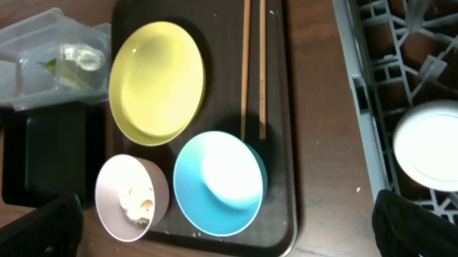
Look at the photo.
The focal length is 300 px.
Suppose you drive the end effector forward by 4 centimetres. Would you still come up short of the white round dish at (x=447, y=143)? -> yes
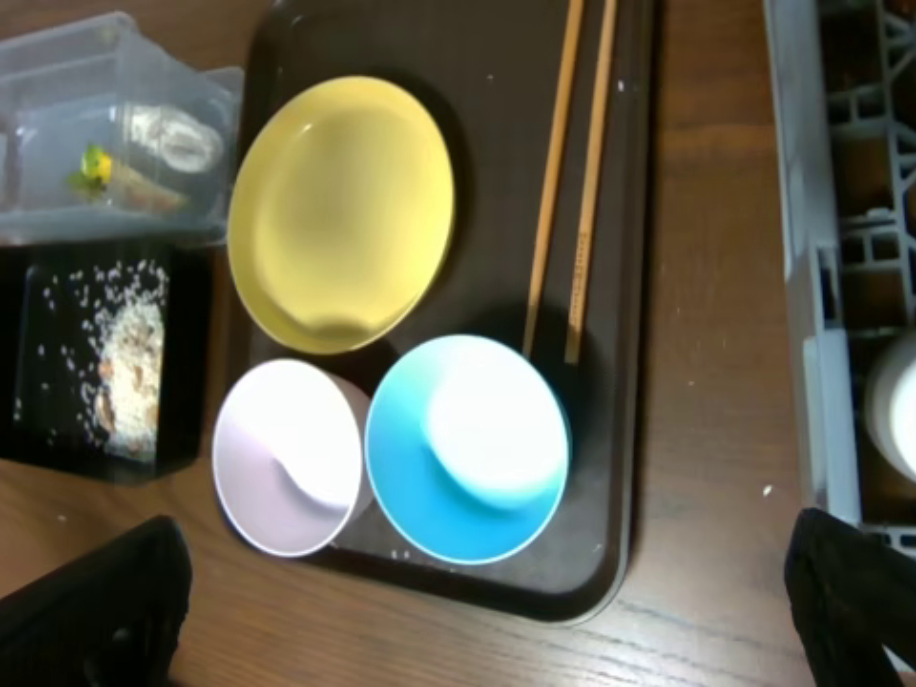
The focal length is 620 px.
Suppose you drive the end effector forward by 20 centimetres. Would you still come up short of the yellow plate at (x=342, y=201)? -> yes
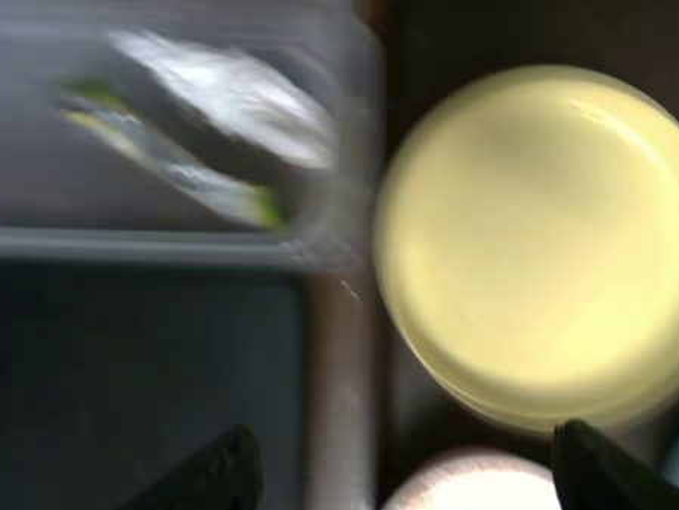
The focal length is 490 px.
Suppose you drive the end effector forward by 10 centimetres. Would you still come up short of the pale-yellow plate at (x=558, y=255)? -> yes
